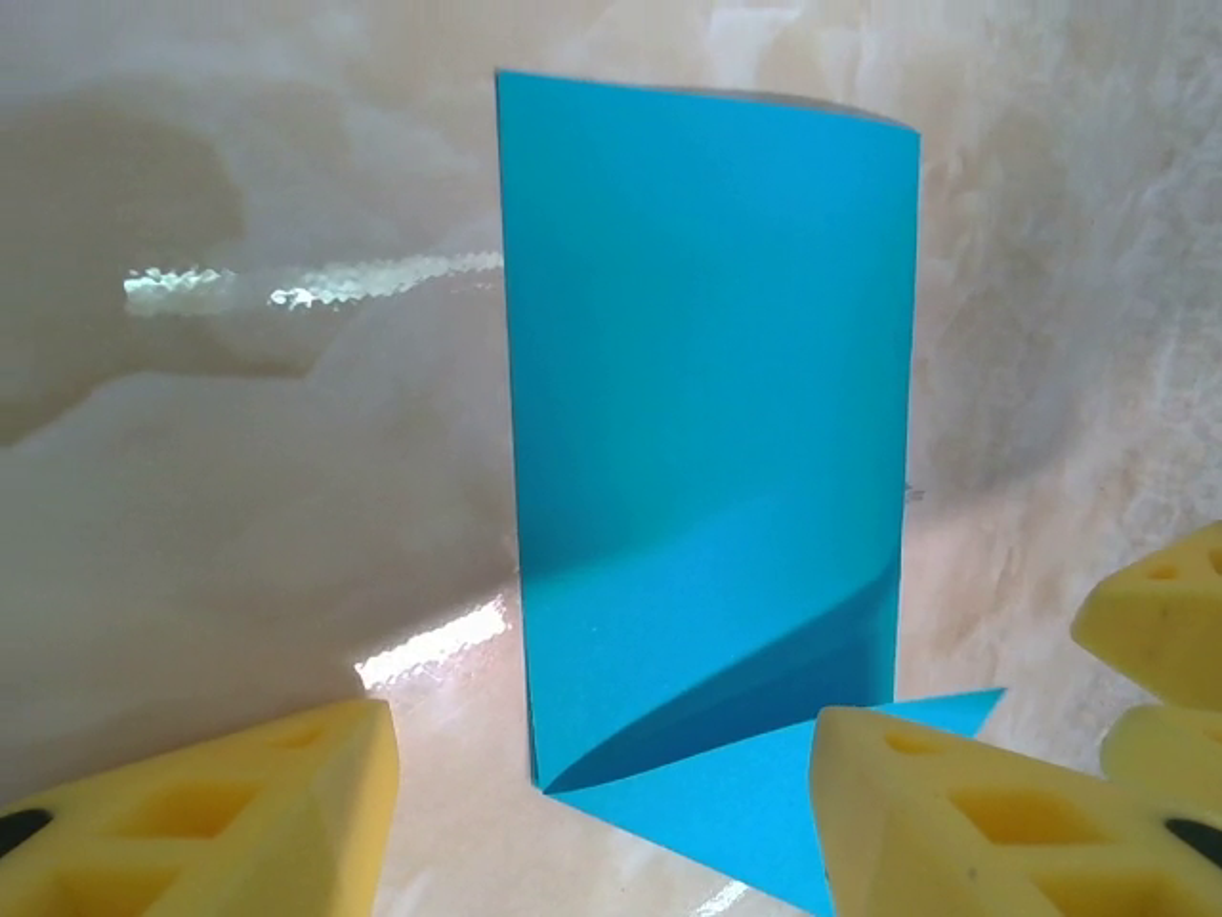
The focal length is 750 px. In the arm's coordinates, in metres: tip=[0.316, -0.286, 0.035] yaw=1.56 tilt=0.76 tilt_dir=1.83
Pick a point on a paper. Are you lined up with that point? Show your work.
Paper: pixel (711, 249)
Where the gripper would land if lowered straight down: (508, 674)
Error right in the picture ≈ 0.038 m
Error up in the picture ≈ 0.059 m
Picture right, in the arm's axes = (cos(yaw), sin(yaw)) = (cos(1.56), sin(1.56)) = (0.011, 1.000)
Picture up, in the arm's axes = (-sin(yaw), cos(yaw)) = (-1.000, 0.011)
Move = error right · picture right + error up · picture up = 0.038 · (0.011, 1.000) + 0.059 · (-1.000, 0.011) = (-0.059, 0.039) m
Goal = tip + move = (0.316, -0.286) + (-0.059, 0.039) = (0.257, -0.247) m
Distance to move = √((-0.059)² + 0.039²) = 0.071 m
Lined up (within 0.02 m)? 0.071 ≥ 0.02, so no
